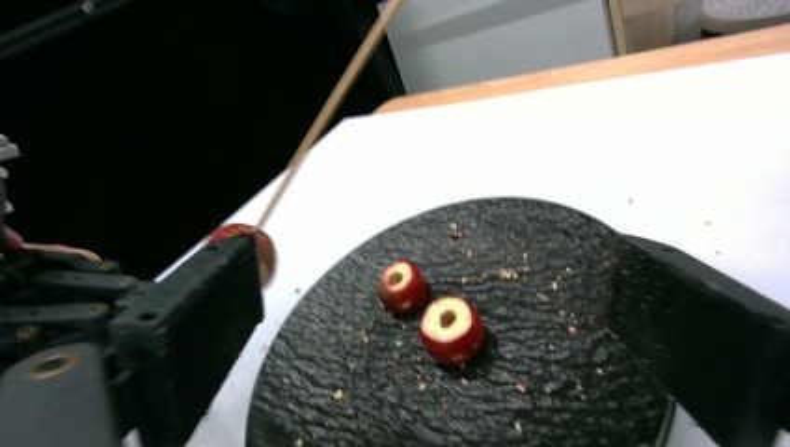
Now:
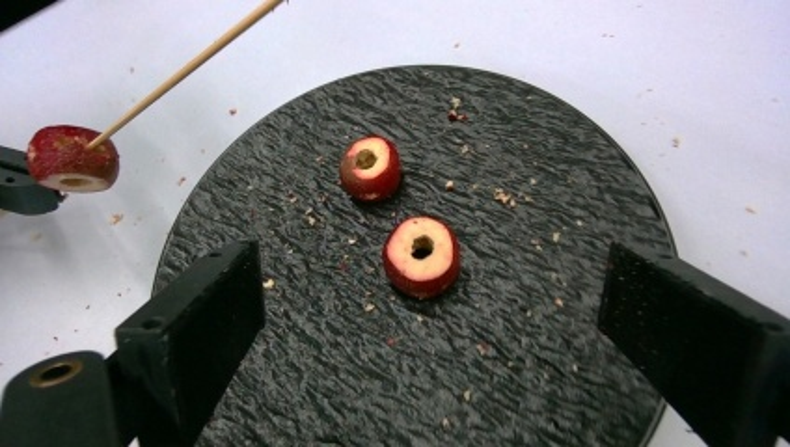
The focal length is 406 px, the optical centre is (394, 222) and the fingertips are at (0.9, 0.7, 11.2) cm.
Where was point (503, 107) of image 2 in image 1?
[488, 217]
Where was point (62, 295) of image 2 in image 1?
out of view
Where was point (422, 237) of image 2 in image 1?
[446, 312]
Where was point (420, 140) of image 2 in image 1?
[435, 260]
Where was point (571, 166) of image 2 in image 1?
[550, 236]
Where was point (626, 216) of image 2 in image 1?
[605, 251]
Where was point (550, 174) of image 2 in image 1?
[536, 246]
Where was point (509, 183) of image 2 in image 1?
[508, 264]
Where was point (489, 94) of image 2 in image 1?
[476, 213]
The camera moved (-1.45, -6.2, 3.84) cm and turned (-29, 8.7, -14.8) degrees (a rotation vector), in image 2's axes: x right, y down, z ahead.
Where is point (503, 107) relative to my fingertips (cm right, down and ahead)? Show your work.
In image 1: (488, 217)
Lens distortion: small
Without the rotation = (488, 217) rotated by (29, -8.7, 14.8) degrees = (459, 16)
Parallax in y = 16 - 107 = -91 px
Pixels from centre = 16 - 222 = -206 px
Depth = (focal length * move down - pixels from centre * move ahead) / parallax = (406 * (-6.2) - (-206) * 3.84) / (-91) = (-2517.2 - (-791.04)) / (-91) = -1726.16 / (-91) = 19.0 cm
Right of the camera = (x - centre x) * depth / focal length = (503 - 394) * 19.0 / 406 = 5.1 cm
Down from the camera = (y - centre y) * depth / focal length = (107 - 222) * 19.0 / 406 = -5.4 cm
From the fingertips = (right, down, depth) - fingertips = (5.1, -5.4, 19.0) - (0.9, 0.7, 11.2) = (4.2, -6.1, 7.8) cm
If I closed now, would that point be between the fingertips? no
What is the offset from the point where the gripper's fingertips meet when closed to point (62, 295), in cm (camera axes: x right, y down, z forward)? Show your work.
In image 1: out of view, so can't triangulate
Depth ~ 20.9 cm
Right of the camera ~ -17.3 cm
Down from the camera ~ 3.8 cm
From the fingertips = (right, down, depth) - fingertips = (-17.3, 3.8, 20.9) - (0.9, 0.7, 11.2) = (-18.2, 3.1, 9.7) cm
If I closed now, would that point be between the fingertips? no
